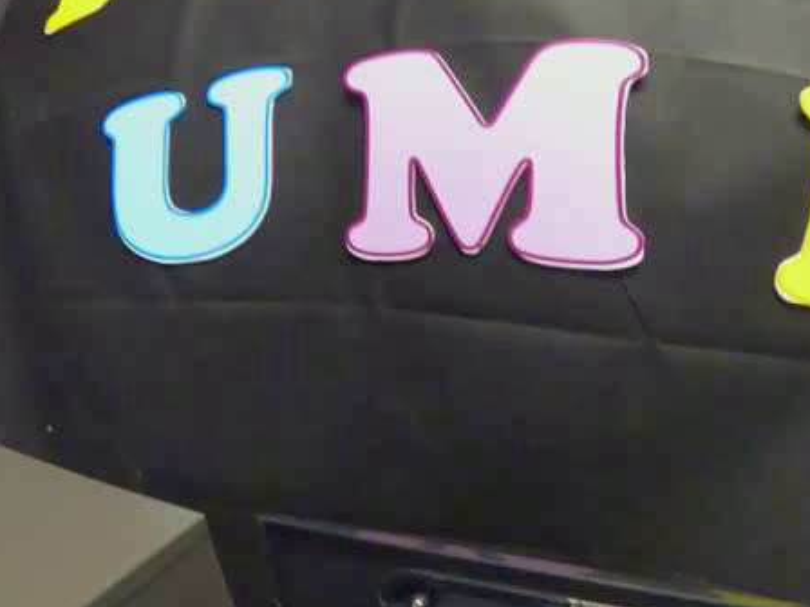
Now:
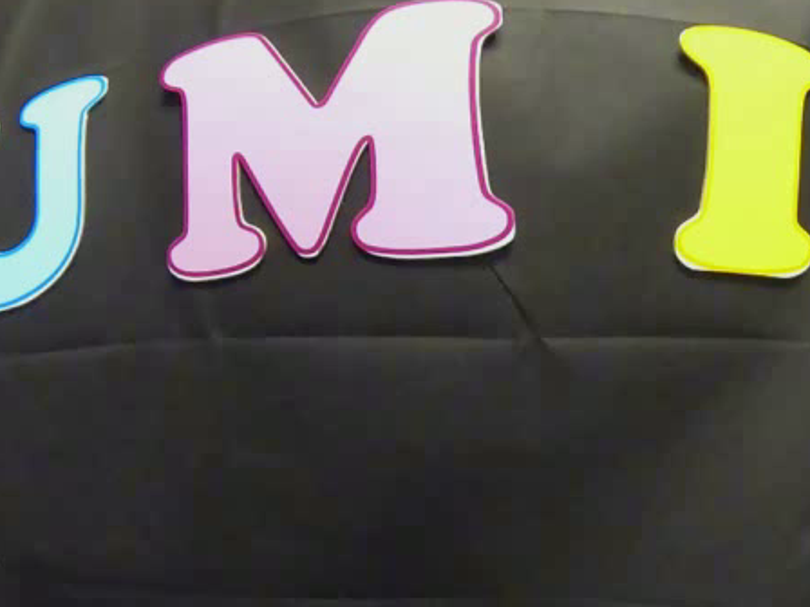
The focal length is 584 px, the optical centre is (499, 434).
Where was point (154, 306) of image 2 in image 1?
[325, 274]
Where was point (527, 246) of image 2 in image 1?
[652, 266]
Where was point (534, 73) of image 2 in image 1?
[671, 116]
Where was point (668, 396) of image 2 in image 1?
[754, 406]
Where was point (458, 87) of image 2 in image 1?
[606, 125]
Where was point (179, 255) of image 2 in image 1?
[357, 236]
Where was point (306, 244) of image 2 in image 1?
[468, 242]
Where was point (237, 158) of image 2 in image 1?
[413, 161]
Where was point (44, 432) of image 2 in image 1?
[207, 374]
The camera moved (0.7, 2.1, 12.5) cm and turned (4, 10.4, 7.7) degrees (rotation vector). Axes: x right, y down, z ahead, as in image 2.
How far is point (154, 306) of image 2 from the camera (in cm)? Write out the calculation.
Match in image 1: (325, 274)
Lens distortion: too large to triangulate
Depth ≈ 54.8 cm
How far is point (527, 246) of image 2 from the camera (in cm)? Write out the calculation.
Match in image 1: (652, 266)
Lens distortion: too large to triangulate
Depth ≈ 54.3 cm
